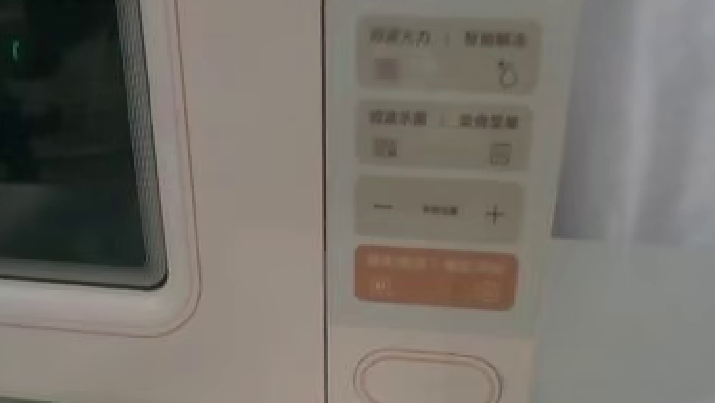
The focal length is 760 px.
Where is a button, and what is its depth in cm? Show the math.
Pixel: (401, 382)
Edge pixels: (355, 378), (500, 389)
Apparent size = sqrt((500 - 355)^2 + (389 - 378)^2) = 145 px
Actual size ≈ 5.7 cm
Depth = focal length * actual size / apparent size = 760 * 5.7 / 145 = 29.9 cm
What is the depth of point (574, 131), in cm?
58.6
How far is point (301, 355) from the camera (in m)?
0.30
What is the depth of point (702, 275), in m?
0.49
